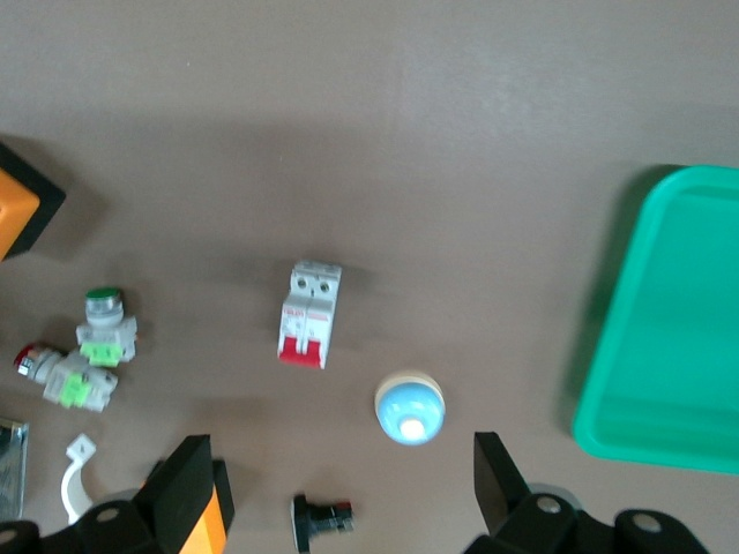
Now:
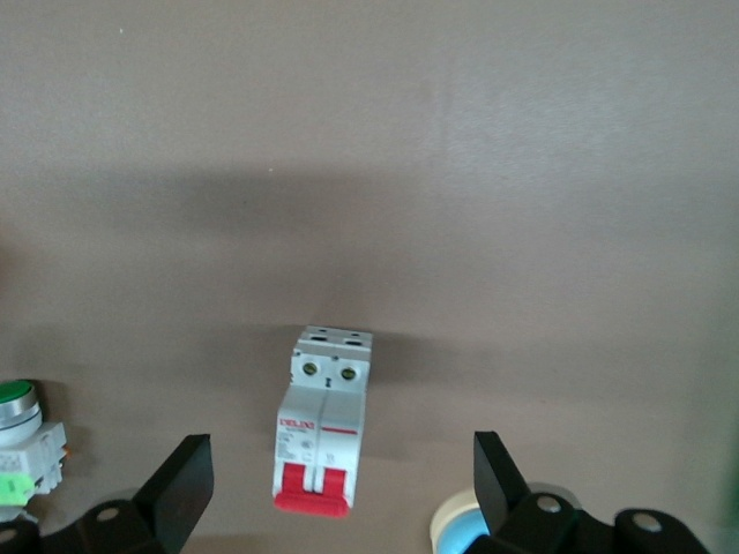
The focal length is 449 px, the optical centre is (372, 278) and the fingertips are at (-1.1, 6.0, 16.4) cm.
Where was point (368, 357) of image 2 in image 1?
[338, 279]
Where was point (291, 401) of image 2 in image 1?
[290, 300]
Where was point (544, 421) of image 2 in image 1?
[450, 330]
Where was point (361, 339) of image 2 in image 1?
[334, 270]
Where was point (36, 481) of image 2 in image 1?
[123, 351]
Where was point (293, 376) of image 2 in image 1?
[292, 288]
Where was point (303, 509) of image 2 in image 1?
[295, 363]
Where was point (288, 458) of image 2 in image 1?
[287, 333]
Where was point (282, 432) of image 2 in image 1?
[284, 317]
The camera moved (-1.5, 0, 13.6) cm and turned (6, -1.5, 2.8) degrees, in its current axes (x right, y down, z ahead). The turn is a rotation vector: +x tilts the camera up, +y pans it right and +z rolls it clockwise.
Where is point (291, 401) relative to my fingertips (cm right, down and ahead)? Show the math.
Match in image 1: (290, 300)
Lens distortion: small
With the camera's turn undone = (290, 300) rotated by (-6, 1.5, -2.8) degrees = (304, 351)
Shift in y = 351 − 401 = -50 px
Pixels from centre = 351 − 278 = 73 px
Depth = (focal length × move down − pixels from centre × move ahead) / shift = (449 × 0 − 73 × 13.6) / (-50) = (0 − 992.8) / (-50) = -992.8 / (-50) = 19.9 cm
Right of the camera = (x − centre x) × depth / focal length = (291 − 372) × 19.9 / 449 = -3.6 cm
Down from the camera = (y − centre y) × depth / focal length = (401 − 278) × 19.9 / 449 = 5.5 cm
Offset = (right, down, depth) − fingertips = (-3.6, 5.5, 19.9) − (-1.1, 6.0, 16.4) = (-2.5, -0.5, 3.5) cm
Would the fingertips close on that exact spot? no
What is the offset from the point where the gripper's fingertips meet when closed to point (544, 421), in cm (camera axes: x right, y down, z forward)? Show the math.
Match in image 1: (450, 330)
Lens distortion: small
With the camera's turn undone = (450, 330) rotated by (-6, 1.5, -2.8) degrees = (467, 374)
Shift in x = 467 − 544 = -77 px
Pixels from centre = 467 − 372 = 95 px
Depth = (focal length × move right − pixels from centre × move ahead) / shift = (449 × (-1.5) − 95 × 13.6) / (-77) = (-673.5 − 1292) / (-77) = -1965.5 / (-77) = 25.5 cm
Right of the camera ≈ 9.9 cm
Down from the camera ≈ 8.2 cm
Offset = (right, down, depth) − fingertips = (9.9, 8.2, 25.5) − (-1.1, 6.0, 16.4) = (11.0, 2.2, 9.1) cm
Would the fingertips close on that exact spot? no
